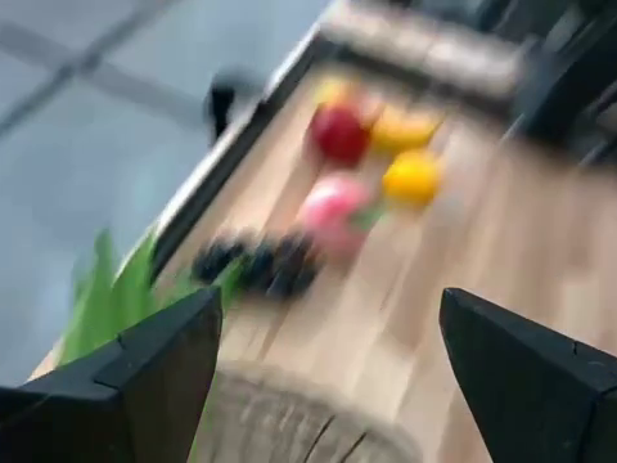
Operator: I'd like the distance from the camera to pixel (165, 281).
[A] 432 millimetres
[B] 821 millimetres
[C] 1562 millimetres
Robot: A
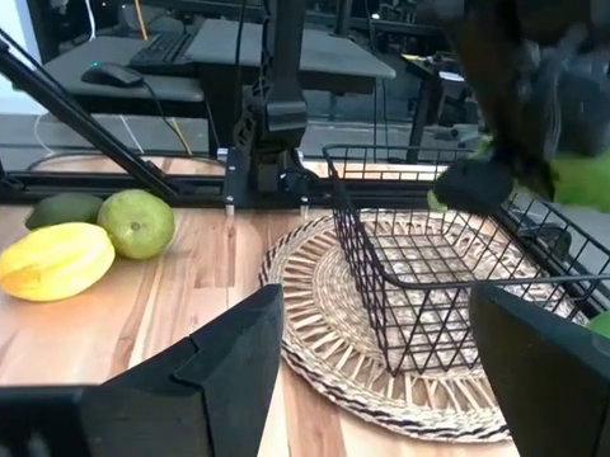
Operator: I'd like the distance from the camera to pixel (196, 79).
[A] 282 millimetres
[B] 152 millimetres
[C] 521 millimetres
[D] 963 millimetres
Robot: D
